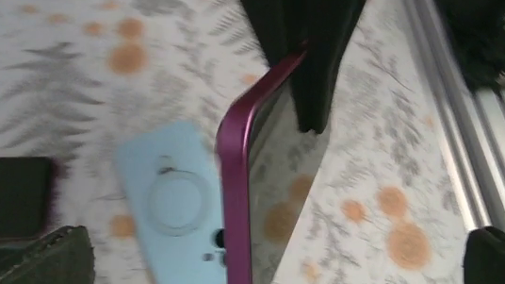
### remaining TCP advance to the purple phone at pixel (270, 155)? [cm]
About 4 centimetres along the axis.

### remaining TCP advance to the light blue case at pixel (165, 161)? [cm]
About 23 centimetres along the axis.

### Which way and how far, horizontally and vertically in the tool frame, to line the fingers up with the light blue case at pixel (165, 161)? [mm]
It's 99 millimetres to the left and 130 millimetres down in the gripper's frame.

